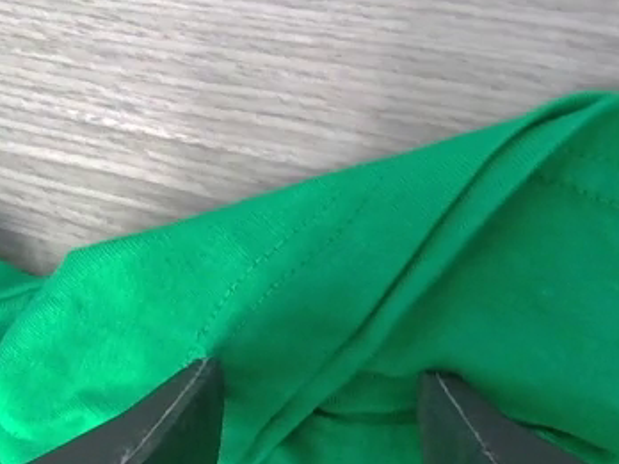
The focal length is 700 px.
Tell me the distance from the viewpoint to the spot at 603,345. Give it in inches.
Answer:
5.1 in
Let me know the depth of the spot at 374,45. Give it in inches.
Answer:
6.0 in
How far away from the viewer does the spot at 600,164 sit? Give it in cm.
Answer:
13.3 cm
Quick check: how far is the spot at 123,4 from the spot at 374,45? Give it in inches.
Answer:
2.5 in
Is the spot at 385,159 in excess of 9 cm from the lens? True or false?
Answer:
True
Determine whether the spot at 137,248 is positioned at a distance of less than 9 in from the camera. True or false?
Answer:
True
